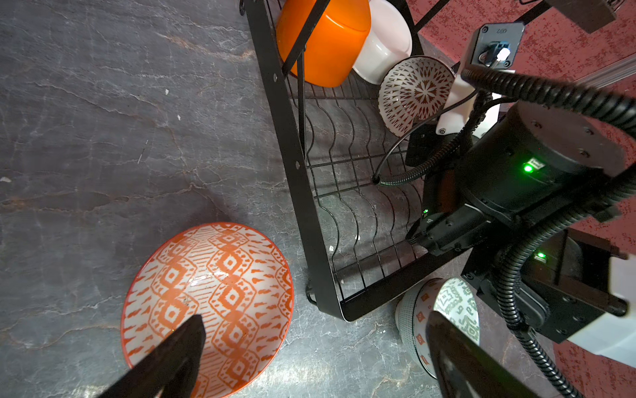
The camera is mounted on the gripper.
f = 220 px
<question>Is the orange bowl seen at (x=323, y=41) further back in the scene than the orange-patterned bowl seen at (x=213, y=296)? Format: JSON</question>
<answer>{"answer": true}</answer>
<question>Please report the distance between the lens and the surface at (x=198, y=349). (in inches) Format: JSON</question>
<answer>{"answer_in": 3.6}</answer>
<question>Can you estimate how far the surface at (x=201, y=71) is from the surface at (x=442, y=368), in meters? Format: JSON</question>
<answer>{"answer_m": 0.328}</answer>
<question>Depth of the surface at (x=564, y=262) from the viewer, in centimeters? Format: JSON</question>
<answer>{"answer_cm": 17.4}</answer>
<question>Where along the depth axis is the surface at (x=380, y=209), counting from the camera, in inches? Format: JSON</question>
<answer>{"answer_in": 13.8}</answer>
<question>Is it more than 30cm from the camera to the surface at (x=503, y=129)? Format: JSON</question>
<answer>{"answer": false}</answer>
